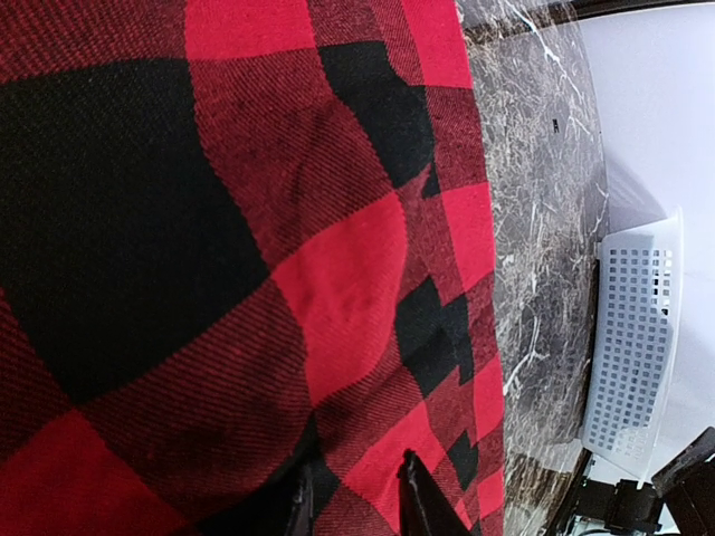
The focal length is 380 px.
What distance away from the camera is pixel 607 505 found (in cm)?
41.0

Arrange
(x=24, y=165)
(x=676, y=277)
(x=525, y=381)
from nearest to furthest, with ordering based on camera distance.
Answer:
(x=24, y=165) → (x=525, y=381) → (x=676, y=277)

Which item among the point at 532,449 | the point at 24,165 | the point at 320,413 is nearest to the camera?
the point at 24,165

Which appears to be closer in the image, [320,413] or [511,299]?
[320,413]

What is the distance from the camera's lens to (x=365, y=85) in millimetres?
92

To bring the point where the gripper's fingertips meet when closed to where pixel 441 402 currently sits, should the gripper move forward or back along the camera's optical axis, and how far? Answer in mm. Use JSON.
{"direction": "forward", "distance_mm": 38}

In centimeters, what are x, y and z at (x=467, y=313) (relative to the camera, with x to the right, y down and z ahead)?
(4.6, 1.7, 14.1)

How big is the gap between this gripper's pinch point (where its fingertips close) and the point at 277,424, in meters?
0.032

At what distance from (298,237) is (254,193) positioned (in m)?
0.013

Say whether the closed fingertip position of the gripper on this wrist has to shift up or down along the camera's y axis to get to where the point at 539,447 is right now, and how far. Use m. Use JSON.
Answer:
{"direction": "down", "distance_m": 0.096}

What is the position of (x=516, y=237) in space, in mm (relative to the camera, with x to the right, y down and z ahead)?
(95, -18, 200)

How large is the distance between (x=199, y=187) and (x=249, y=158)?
12 mm

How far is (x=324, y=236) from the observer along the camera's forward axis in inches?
3.13

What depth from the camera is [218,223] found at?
0.208ft

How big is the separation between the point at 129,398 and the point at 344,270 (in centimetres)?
5.1

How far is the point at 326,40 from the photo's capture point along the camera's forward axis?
81 mm

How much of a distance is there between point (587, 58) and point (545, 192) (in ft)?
1.267

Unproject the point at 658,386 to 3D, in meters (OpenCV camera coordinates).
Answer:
(0.345, 0.131, 0.314)

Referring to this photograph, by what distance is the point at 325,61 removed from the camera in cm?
8.1

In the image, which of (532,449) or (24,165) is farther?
(532,449)

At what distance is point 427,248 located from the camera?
12.2cm

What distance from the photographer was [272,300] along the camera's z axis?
2.84 inches

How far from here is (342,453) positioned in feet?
0.309

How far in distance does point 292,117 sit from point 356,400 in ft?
0.230

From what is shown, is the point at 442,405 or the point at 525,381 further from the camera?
the point at 525,381

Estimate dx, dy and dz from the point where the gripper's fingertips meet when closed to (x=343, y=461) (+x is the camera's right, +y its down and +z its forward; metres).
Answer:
(-0.004, -0.002, 0.002)

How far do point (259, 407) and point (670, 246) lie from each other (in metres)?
0.434
